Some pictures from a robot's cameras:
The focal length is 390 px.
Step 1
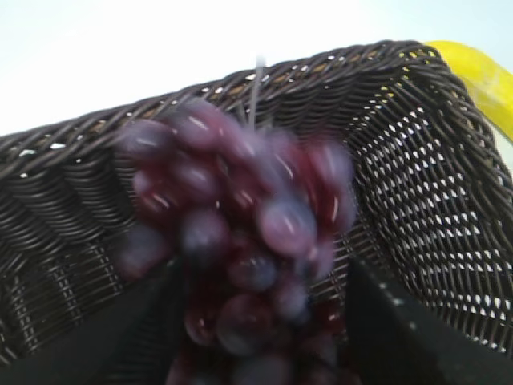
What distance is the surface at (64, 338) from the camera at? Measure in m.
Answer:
0.075
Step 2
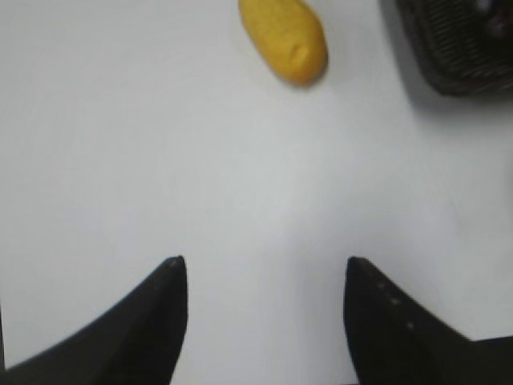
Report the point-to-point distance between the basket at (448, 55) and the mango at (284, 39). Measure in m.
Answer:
0.128
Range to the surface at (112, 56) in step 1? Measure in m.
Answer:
0.266
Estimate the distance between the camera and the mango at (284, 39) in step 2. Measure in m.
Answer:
0.334
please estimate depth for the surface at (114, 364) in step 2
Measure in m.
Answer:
0.066
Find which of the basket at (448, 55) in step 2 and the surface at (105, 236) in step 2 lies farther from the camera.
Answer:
surface at (105, 236) in step 2
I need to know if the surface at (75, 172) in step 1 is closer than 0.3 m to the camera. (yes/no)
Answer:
Yes
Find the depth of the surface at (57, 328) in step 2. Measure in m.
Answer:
0.382
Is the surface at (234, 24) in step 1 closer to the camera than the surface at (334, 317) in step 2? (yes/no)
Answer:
Yes
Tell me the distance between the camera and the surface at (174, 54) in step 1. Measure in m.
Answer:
0.280
